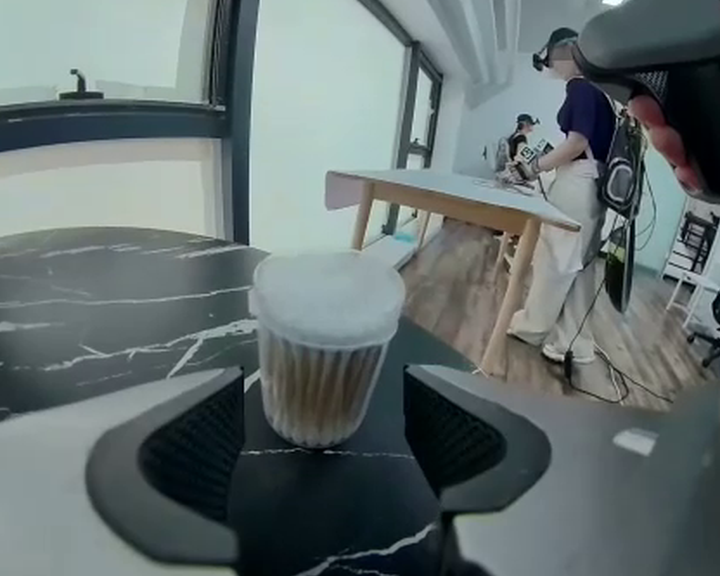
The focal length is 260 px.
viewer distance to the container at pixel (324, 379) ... 0.09 m
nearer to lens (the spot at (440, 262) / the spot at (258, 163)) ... the spot at (258, 163)
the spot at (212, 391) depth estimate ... 0.09 m
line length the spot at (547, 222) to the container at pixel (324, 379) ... 0.76 m
